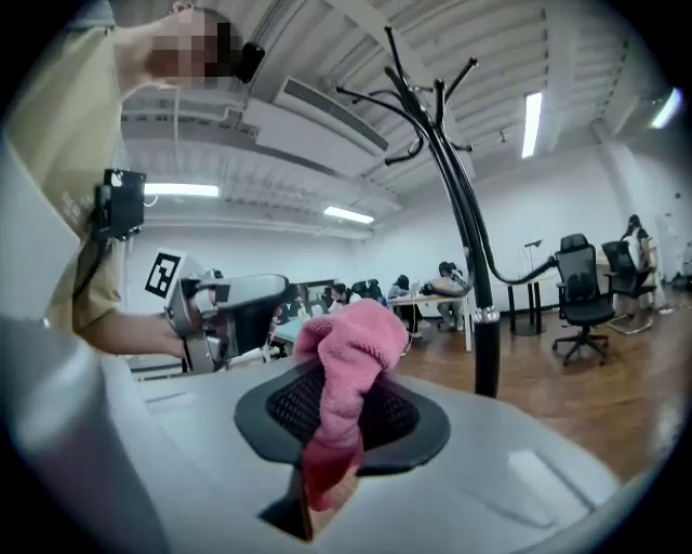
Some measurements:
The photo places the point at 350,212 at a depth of 281 centimeters.
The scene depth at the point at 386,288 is 409 centimeters.
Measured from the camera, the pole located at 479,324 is 24 centimeters away.
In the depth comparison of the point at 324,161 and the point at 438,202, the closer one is the point at 324,161.
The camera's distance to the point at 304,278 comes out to 379 centimeters.
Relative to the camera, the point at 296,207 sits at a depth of 332 centimeters.
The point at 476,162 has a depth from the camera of 228 centimeters.
